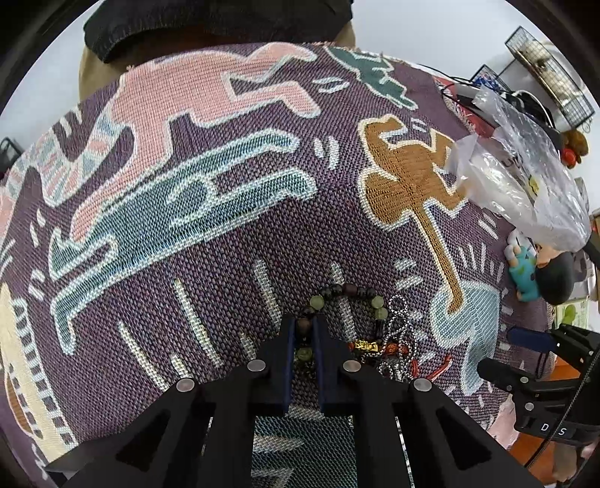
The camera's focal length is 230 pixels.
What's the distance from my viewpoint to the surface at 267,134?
6.1 inches.

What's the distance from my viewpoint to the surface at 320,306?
5.2 inches.

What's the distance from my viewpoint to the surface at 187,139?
5.6 inches.

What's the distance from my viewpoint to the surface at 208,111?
5.9 inches.

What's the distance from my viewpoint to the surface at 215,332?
4.7 inches.

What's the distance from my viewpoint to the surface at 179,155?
5.4 inches.

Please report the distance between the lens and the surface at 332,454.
4.4 inches.

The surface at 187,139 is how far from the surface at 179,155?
0.7 inches.

